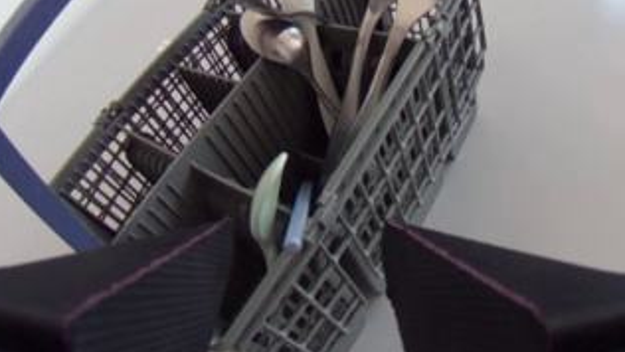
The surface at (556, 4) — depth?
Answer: 32.8 cm.
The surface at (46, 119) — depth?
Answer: 49.5 cm.
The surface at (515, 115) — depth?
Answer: 28.7 cm.
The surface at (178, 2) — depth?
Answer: 54.2 cm.
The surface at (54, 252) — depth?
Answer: 35.7 cm.
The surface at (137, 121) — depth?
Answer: 24.5 cm.
